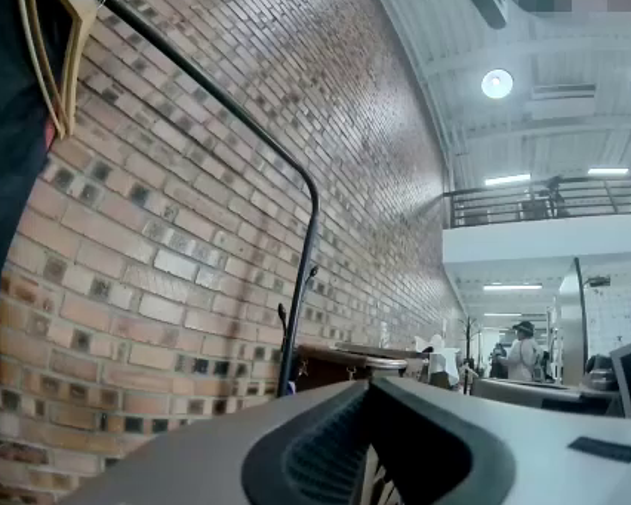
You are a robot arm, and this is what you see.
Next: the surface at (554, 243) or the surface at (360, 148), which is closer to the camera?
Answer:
the surface at (360, 148)
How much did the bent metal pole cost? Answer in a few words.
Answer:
Can't tell from the photo.
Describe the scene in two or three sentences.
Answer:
A tall brick wall fills the left side of a large indoor space, with a bent dark metal pole in front of it. On the right, a person in a light top stands in the background below a railed upper level, under a white ceiling with bright lights. A pale surface with dark gripper parts is in the foreground.
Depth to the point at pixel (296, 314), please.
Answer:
~58.1 cm
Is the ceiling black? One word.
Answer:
No
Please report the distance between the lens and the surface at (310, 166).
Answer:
~103.4 cm
